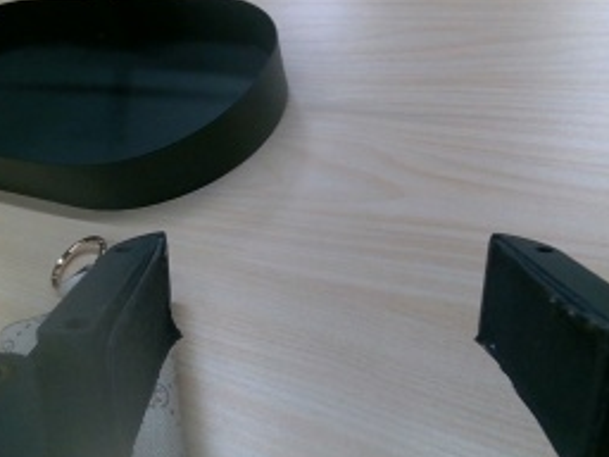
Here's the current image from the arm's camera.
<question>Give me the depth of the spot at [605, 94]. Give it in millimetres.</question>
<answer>239</answer>
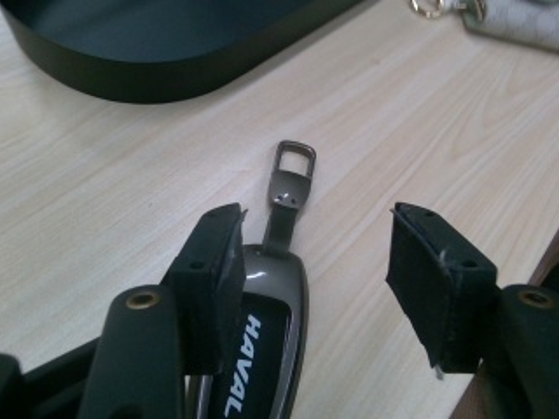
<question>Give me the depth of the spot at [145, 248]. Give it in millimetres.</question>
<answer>171</answer>
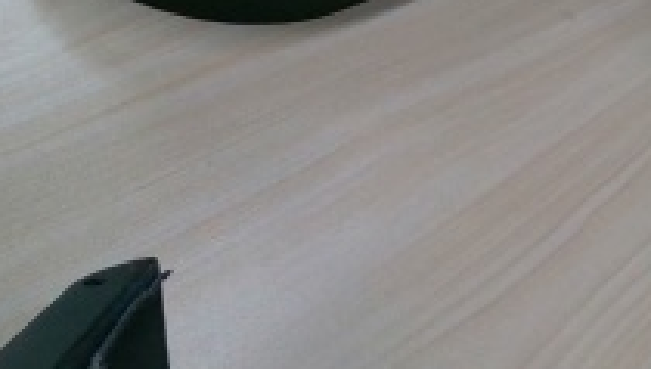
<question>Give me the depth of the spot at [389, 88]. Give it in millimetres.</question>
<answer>230</answer>
